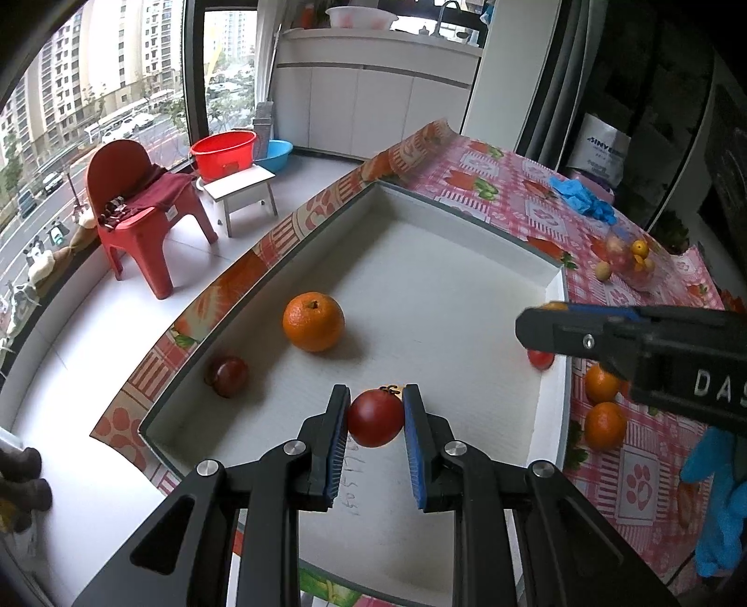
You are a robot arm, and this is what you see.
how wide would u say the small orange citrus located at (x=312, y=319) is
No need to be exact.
4 centimeters
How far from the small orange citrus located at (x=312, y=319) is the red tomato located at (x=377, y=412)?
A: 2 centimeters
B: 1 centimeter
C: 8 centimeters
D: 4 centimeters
C
